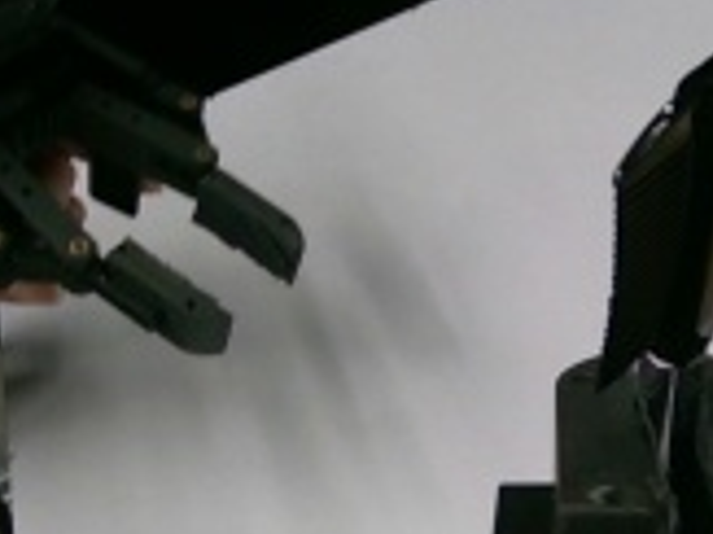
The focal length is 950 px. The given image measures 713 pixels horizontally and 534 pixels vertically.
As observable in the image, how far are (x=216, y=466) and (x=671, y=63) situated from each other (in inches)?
10.79

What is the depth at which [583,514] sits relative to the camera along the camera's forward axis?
0.238 ft

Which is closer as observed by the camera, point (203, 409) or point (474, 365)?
point (474, 365)

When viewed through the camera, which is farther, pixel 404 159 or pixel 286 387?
pixel 404 159

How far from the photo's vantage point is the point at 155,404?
1.352 ft

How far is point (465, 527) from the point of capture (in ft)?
1.008

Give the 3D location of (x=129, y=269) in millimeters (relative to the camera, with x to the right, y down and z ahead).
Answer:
(-64, 1, 302)

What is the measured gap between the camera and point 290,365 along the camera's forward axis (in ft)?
1.299

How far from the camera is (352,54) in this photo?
55.6 cm

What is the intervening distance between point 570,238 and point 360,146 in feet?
0.463

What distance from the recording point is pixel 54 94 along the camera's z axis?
0.340m

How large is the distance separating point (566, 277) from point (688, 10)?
0.186m

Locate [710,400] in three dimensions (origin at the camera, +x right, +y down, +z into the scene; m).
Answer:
(0.034, 0.013, 0.087)

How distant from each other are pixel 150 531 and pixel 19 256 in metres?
0.115

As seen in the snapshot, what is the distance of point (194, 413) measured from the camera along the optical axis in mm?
399

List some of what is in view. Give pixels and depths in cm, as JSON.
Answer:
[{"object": "slim black plastic comb", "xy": [710, 203], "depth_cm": 8.0}]

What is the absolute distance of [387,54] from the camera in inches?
21.35

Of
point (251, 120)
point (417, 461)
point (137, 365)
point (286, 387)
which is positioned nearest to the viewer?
point (417, 461)
